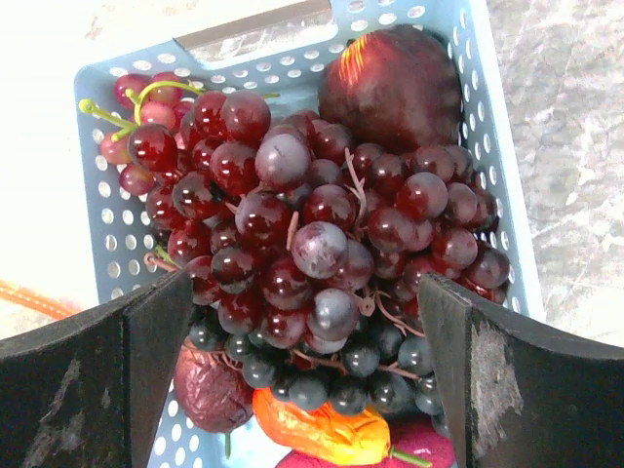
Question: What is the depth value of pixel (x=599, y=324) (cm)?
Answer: 22.5 centimeters

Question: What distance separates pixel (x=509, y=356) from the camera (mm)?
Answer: 80 millimeters

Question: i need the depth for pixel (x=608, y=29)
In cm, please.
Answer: 22.7 centimeters

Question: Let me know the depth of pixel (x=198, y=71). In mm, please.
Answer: 219 millimeters

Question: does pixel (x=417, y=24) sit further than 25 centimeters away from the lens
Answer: no

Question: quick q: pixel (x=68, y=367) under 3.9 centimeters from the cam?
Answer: no

